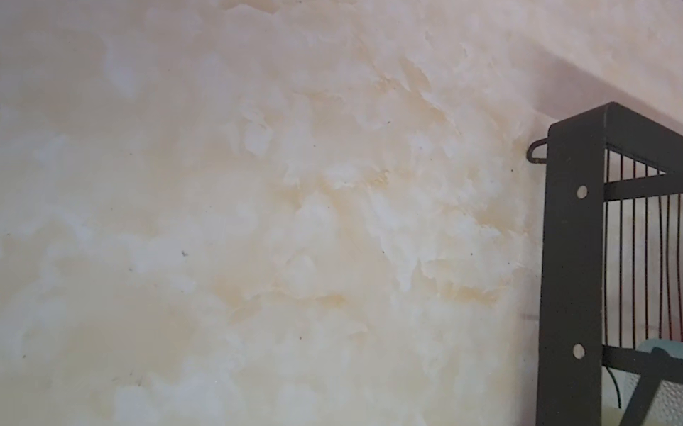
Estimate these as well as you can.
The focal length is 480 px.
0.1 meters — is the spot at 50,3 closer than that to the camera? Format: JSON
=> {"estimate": false}
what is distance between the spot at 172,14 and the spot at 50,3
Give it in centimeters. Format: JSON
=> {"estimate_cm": 4.8}
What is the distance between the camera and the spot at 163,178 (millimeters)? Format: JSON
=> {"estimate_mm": 251}
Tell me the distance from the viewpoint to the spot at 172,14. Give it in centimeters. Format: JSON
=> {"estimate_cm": 26.1}
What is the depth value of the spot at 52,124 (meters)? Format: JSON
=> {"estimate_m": 0.237}
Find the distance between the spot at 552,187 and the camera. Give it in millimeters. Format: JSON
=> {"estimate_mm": 315}
